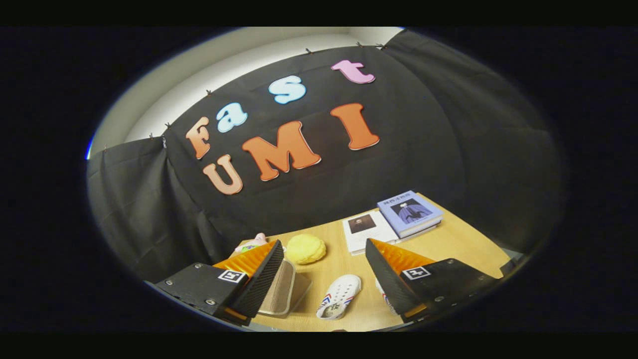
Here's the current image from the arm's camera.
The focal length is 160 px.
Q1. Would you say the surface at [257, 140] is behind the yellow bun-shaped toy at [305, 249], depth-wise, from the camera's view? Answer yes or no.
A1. yes

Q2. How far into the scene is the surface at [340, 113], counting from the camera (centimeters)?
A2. 68.9 cm from the camera.

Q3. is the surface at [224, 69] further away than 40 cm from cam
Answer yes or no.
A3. yes

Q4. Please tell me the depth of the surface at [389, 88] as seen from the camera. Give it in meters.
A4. The surface at [389, 88] sits about 0.601 m away.

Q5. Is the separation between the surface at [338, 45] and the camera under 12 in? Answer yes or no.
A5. no

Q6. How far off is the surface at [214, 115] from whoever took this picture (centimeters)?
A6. Looks like 80.1 cm.

